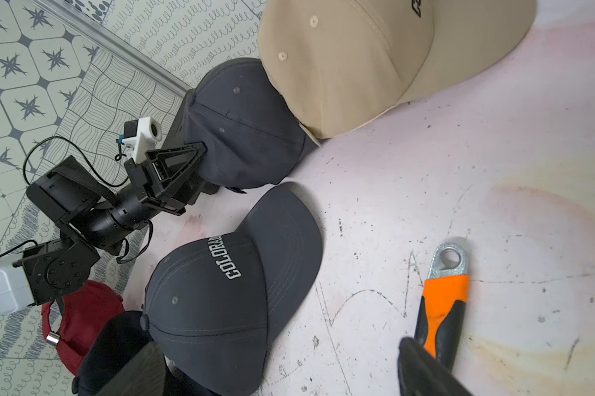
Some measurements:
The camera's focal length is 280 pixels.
For the fingertips to meet the tan cap @ column 356, row 35, what sideways, vertical and forward/back shift is required? A rough figure will do. Reply in plain English. It's 66 mm right, 94 mm up and 207 mm forward.
Am I, at my fingertips, closer than 190 mm to the dark grey baseball cap @ column 243, row 132? No.
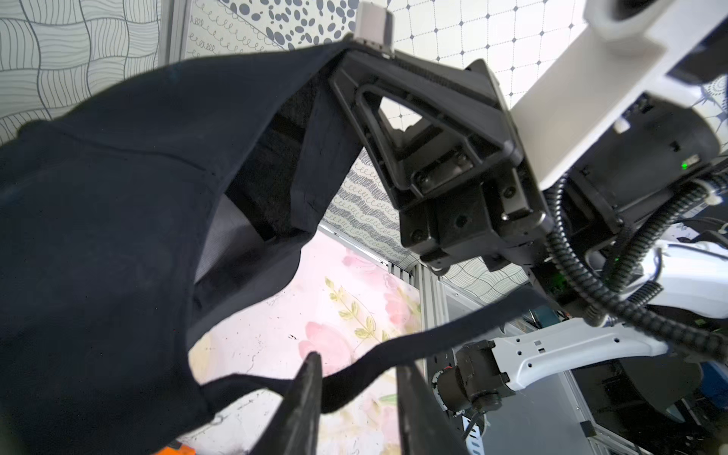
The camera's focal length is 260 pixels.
For the fingertips to meet the loose strap @ column 432, row 334, what sideways, vertical and forward/back shift is required? A rough figure will do. Reply in plain English. It's 25 mm right, 15 mm up and 0 mm forward.
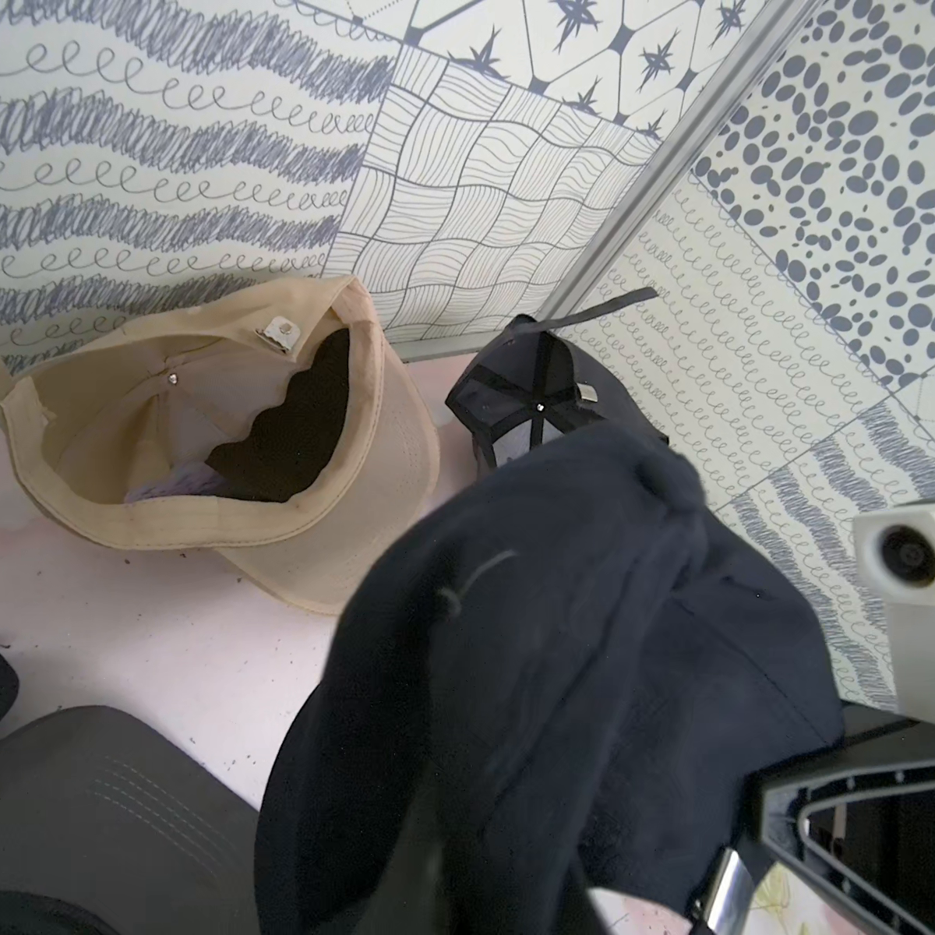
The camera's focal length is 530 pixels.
For the fingertips to meet the silver buckle @ column 728, row 891, what sideways, vertical and forward/back shift is required? A rough figure will do. Reply in plain English. It's 68 mm right, 79 mm down and 16 mm forward.
